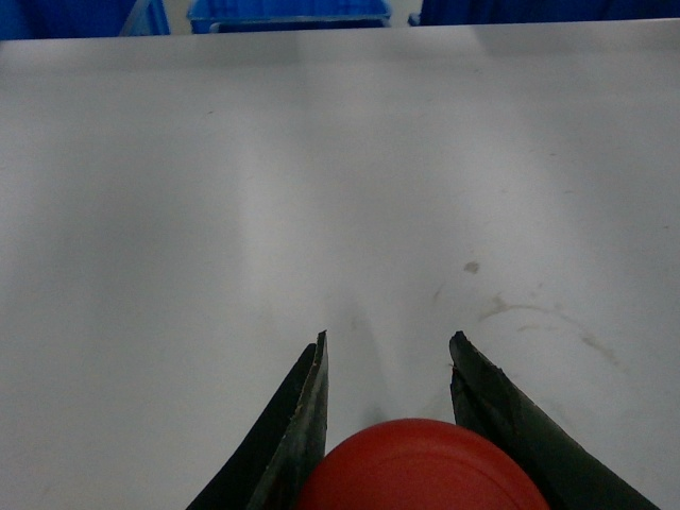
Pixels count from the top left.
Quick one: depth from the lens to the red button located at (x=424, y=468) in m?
approx. 0.061 m
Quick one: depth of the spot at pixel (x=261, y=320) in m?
approx. 0.147 m
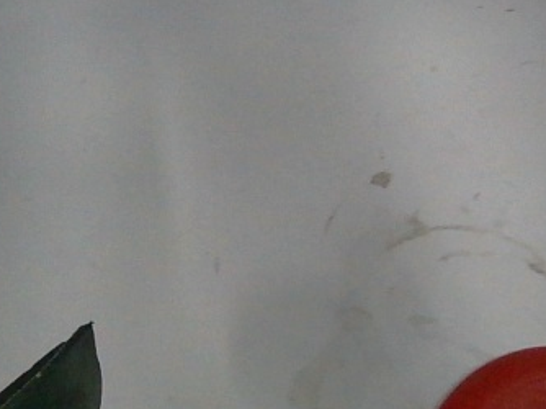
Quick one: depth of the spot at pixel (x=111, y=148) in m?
approx. 0.191 m
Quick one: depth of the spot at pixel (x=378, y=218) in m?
approx. 0.172 m
